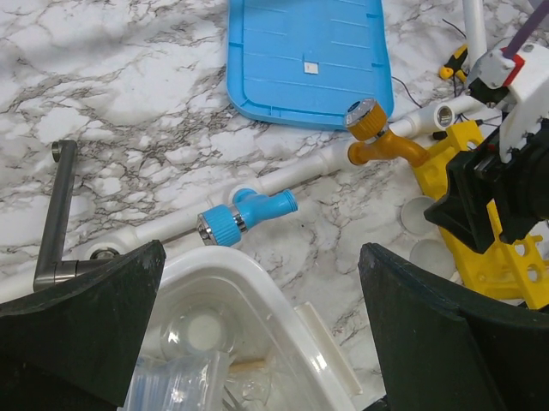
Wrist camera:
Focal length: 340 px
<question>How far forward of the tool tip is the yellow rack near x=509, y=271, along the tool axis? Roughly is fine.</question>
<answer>approximately 0.12m</answer>
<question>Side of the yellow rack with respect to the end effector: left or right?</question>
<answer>right</answer>
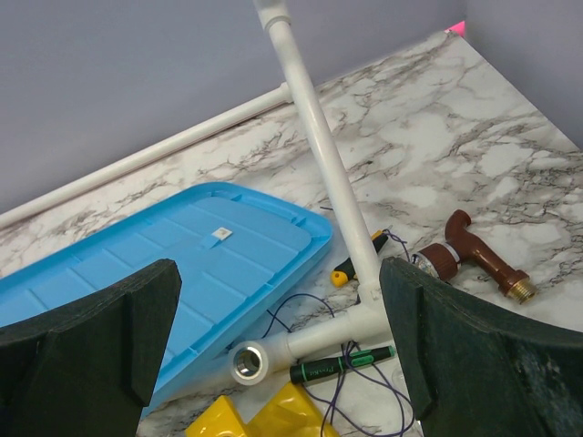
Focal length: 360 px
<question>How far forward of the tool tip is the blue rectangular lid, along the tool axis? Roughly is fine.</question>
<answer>approximately 0.16m</answer>
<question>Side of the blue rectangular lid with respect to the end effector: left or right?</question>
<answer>left</answer>
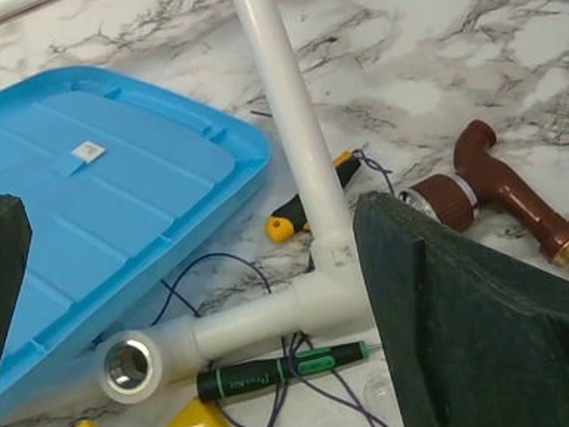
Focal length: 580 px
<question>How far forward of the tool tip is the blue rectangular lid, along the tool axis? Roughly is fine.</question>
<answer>approximately 0.16m</answer>
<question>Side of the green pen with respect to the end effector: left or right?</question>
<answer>right</answer>
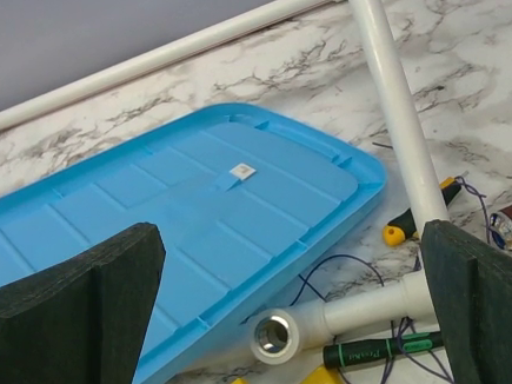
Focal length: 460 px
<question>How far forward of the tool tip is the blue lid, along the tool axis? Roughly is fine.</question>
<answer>approximately 0.16m</answer>
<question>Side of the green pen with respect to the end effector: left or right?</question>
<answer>right</answer>
